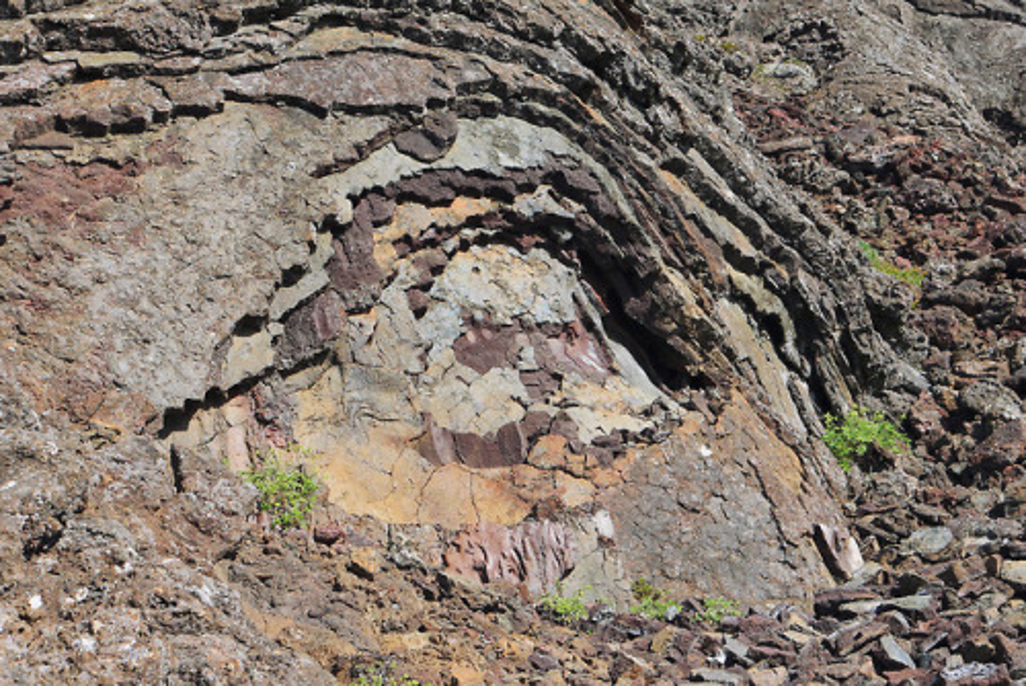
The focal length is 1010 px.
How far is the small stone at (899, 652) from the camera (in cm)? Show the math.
Edge pixels: (882, 636), (912, 669)
True span ≈ 29.0 cm
Span in the image = √((912 − 882)² + (669 − 636)²) = 45 px
Depth = focal length × true span ÷ span in the image = 1010 × 29.0 ÷ 45 = 650.9 cm
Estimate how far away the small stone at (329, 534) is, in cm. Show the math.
Edge pixels: (313, 534), (345, 534)
True span ≈ 20.6 cm
Span in the image = 345 − 313 = 32 px
Depth = focal length × true span ÷ span in the image = 1010 × 20.6 ÷ 32 = 650.2 cm
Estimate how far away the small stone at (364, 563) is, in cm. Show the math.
Edge pixels: (366, 546), (366, 580)
True span ≈ 20.2 cm
Span in the image = 580 − 546 = 34 px
Depth = focal length × true span ÷ span in the image = 1010 × 20.2 ÷ 34 = 600.1 cm
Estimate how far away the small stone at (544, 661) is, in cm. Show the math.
Edge pixels: (531, 653), (559, 670)
True span ≈ 19.0 cm
Span in the image = √((559 − 531)² + (670 − 653)²) = 33 px
Depth = focal length × true span ÷ span in the image = 1010 × 19.0 ÷ 33 = 581.5 cm
